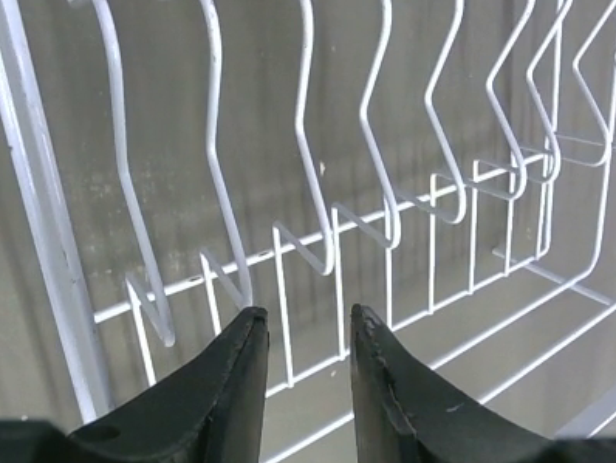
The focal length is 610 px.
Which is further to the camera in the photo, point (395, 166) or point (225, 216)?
point (395, 166)

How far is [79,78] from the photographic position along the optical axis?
0.20m

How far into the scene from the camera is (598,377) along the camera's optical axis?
0.51 metres

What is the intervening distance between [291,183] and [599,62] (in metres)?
0.25

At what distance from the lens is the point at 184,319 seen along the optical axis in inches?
9.63

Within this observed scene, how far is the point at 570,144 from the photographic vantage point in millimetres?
391

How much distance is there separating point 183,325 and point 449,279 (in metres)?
0.17

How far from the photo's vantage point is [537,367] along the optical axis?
44.1 cm

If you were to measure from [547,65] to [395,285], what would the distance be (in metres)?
0.16

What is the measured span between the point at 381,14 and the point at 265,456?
0.21 metres

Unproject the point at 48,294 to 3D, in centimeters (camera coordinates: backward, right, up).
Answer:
(-20.6, -8.9, -2.2)

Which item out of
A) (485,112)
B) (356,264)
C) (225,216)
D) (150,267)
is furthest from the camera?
(485,112)

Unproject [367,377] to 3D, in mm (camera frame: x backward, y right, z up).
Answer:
(-105, 10, -25)

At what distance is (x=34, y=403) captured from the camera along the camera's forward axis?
21.4 centimetres

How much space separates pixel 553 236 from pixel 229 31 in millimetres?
276

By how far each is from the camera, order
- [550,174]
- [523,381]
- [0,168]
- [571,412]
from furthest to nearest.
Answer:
[571,412]
[523,381]
[550,174]
[0,168]

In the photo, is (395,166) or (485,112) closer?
(395,166)

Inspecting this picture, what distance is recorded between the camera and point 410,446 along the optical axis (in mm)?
67

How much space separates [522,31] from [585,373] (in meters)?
0.30

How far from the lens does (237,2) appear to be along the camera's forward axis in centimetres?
22.6

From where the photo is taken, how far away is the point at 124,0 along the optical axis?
0.20 metres

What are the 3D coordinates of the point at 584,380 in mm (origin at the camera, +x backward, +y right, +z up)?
(-496, 228, -123)

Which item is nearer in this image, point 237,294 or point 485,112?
point 237,294
